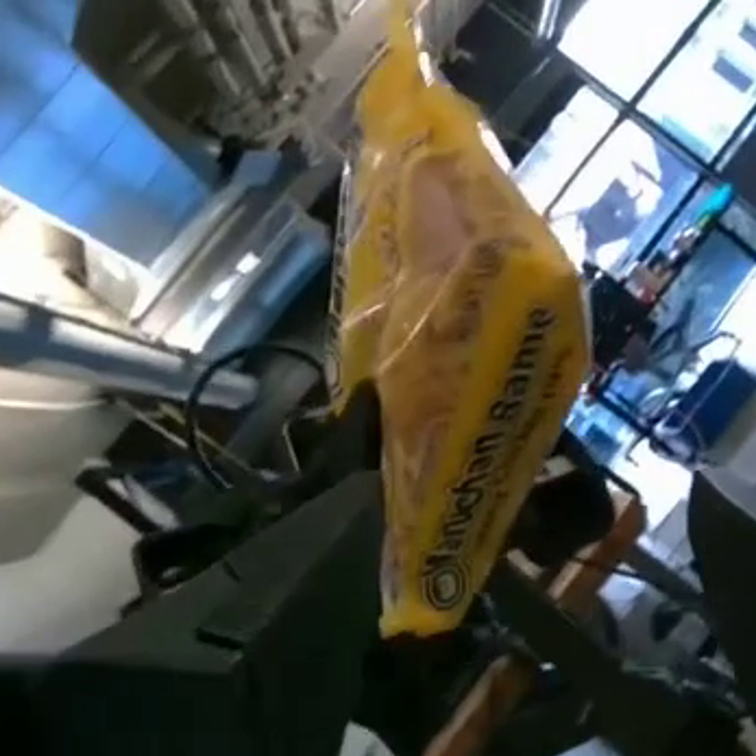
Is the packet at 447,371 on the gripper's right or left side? left
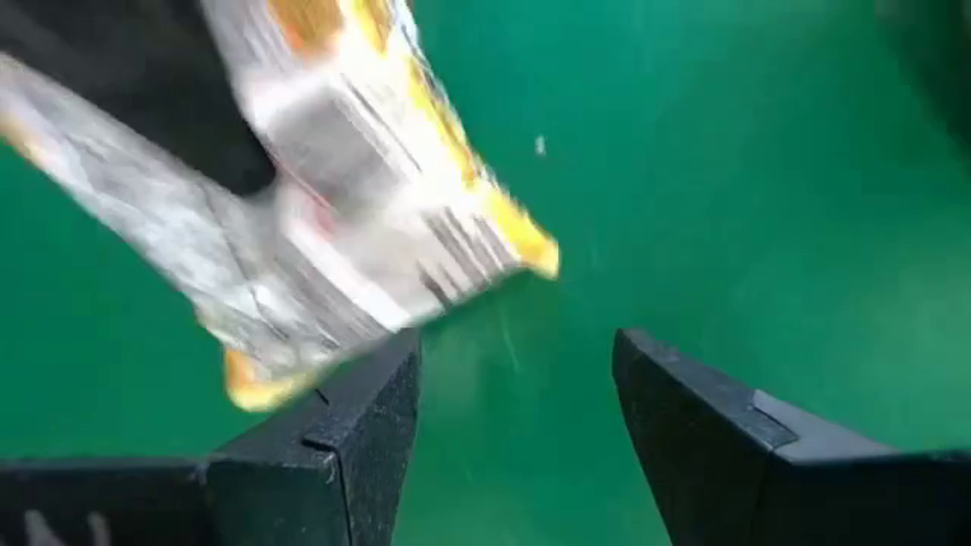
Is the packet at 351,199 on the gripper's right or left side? left
